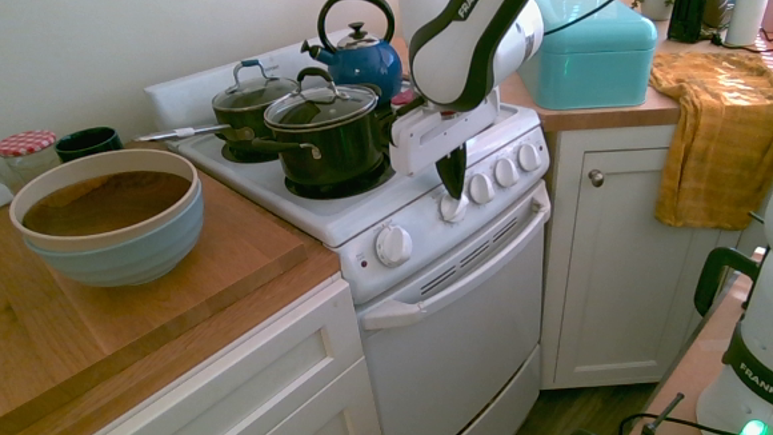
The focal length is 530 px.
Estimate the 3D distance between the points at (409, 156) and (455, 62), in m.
0.198
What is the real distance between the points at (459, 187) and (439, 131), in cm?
12.2
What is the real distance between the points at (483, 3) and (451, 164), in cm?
32.2
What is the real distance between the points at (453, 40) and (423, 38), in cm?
3.9
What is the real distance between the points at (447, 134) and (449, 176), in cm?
8.0
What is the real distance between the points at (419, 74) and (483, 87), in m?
0.070
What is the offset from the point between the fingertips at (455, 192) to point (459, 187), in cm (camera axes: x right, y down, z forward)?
0.5, -0.7, -1.7
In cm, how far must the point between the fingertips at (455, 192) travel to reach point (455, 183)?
3.1
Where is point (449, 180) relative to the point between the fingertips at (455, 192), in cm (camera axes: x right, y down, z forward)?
-1.0, -1.7, -3.3
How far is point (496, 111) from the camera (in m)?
0.800
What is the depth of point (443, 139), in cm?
73.9
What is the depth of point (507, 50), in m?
0.562
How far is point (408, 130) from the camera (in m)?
0.684
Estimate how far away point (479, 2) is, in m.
0.487
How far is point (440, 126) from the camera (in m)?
0.728
